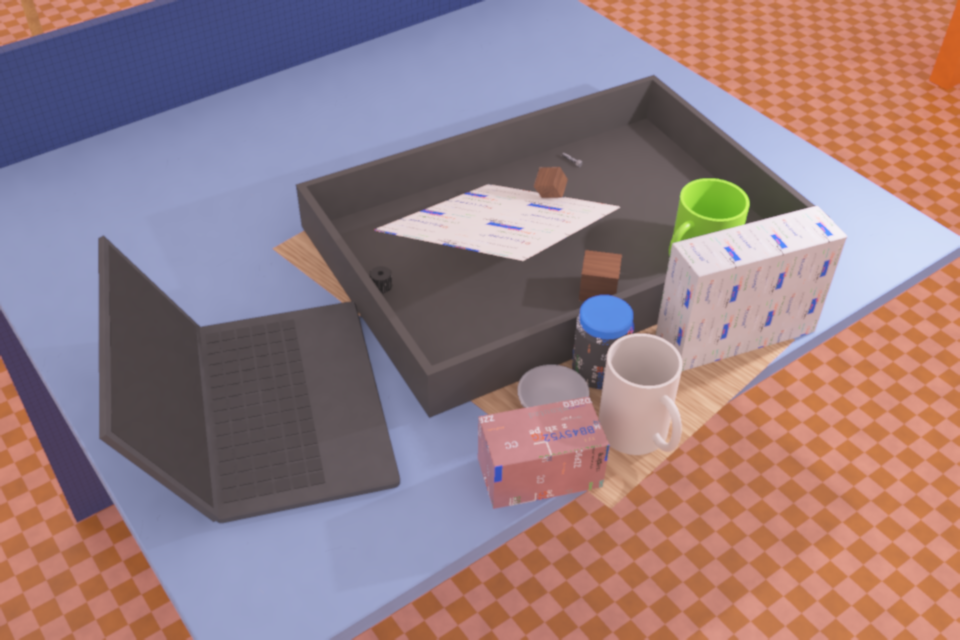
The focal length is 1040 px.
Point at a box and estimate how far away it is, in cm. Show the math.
Position in the image: (748, 286)
Edges: (660, 311), (837, 265)
Apparent size = sqrt((837 - 660)^2 + (311 - 265)^2) = 183 px
Real size: about 21.9 cm
Distance = focal length * real size / apparent size = 1040 * 21.9 / 183 = 124.5 cm
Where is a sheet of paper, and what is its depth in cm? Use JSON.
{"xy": [500, 221], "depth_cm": 136.1}
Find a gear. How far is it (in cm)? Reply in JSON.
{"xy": [381, 278], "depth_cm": 136.3}
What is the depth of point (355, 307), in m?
1.345
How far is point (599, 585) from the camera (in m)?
2.022
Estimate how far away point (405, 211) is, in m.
1.500
